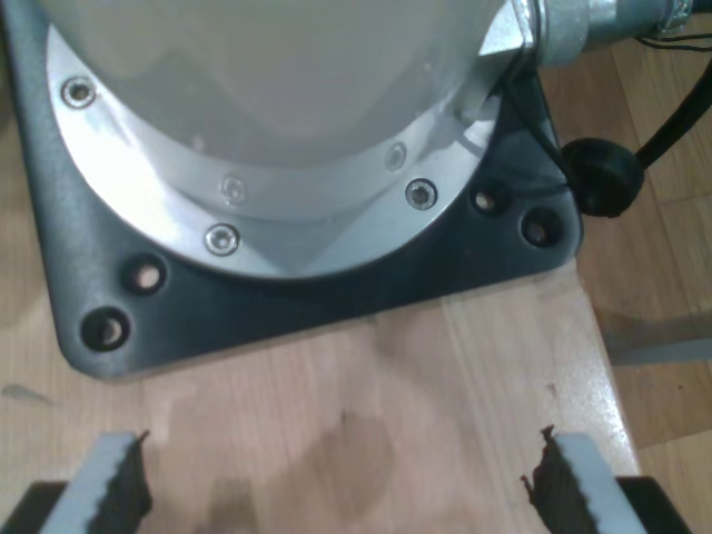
How much is the distance from pixel (567, 320) to the wooden table seen at (367, 413)? Round it. Don't use digits.
six centimetres

The wooden table seen at (367, 413) is how far from the camera? Round it. Don't use digits.
nineteen centimetres

Give the depth of pixel (693, 180) relative to the camera. Round it. Don't use digits.
one hundred six centimetres

How far would I have to move to get from pixel (676, 197) to pixel (288, 106) in a straight line? Round it. Don't use digits.
one hundred seven centimetres

Estimate how far from the lens pixel (22, 335) is. Round it. Don't use digits.
eighteen centimetres

Which is at a greater distance from the camera, pixel (676, 197) or pixel (611, 31)?
pixel (676, 197)

